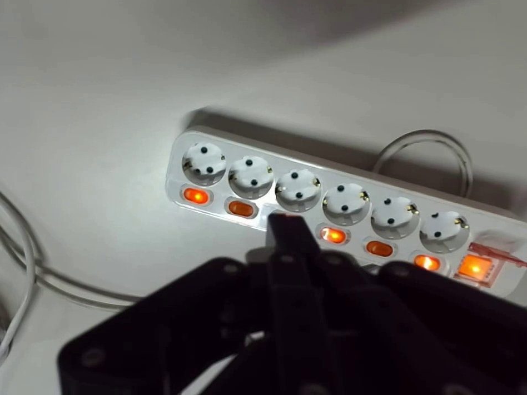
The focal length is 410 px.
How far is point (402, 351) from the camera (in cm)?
8.0
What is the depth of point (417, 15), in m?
0.332
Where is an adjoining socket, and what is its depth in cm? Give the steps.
Position in the image: (203, 158)
Endpoints: (182, 164), (225, 164)
Size in the image = 225 - 182 = 43 px
True size ≈ 3.9 cm
Depth = focal length * true size / size in the image = 410 * 3.9 / 43 = 37.2 cm
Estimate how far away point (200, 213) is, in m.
0.370
